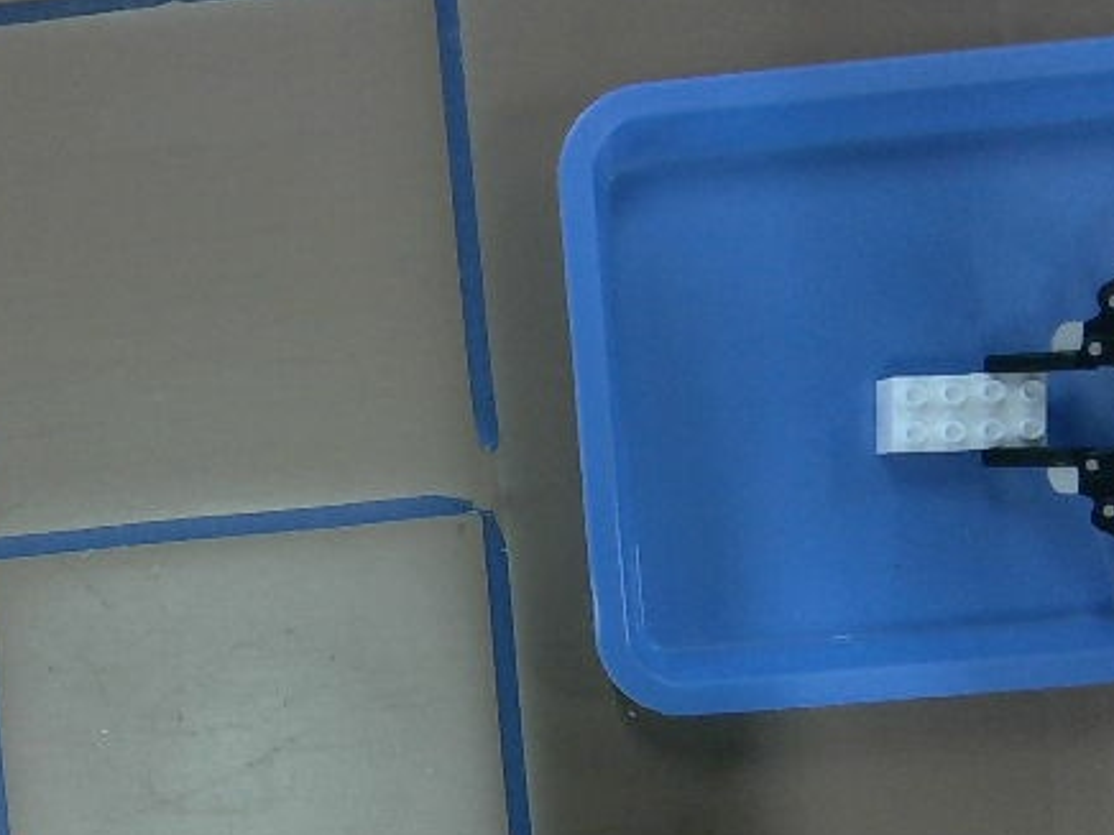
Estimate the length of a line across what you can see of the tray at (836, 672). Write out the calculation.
Real span ≈ 26.3 cm
Opposite edges: (871, 63), (921, 697)
Apparent span = √((921 − 871)² + (697 − 63)²) = 636 px
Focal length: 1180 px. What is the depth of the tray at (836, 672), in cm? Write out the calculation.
Depth = focal length × real span / apparent span = 1180 × 26.3 / 636 = 48.8 cm
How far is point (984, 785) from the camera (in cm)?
52.7
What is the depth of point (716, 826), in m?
0.534
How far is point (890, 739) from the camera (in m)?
0.528
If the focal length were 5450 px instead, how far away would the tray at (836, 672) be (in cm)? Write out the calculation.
Depth = focal length × real span / apparent span = 5450 × 26.3 / 636 = 225.4 cm
